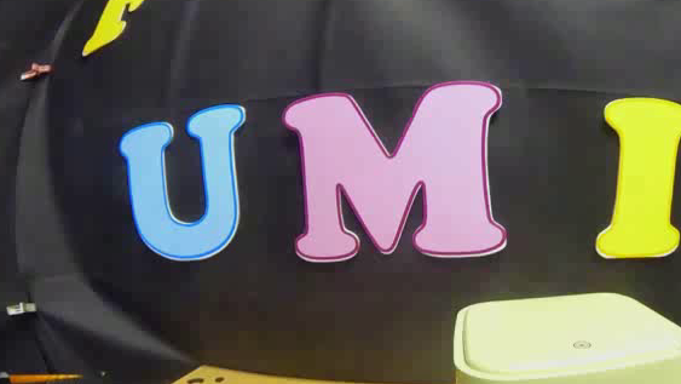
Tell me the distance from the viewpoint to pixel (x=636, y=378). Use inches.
Maybe 7.0 in.
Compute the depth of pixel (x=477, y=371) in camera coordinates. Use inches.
About 9.4 in from the camera.
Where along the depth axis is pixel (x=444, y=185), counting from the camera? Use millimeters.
Its depth is about 570 mm.
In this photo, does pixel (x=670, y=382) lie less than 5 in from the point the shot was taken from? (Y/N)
N
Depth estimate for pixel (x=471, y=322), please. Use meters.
About 0.338 m from the camera.
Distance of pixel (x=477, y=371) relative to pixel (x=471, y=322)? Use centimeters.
Approximately 10.5 cm.
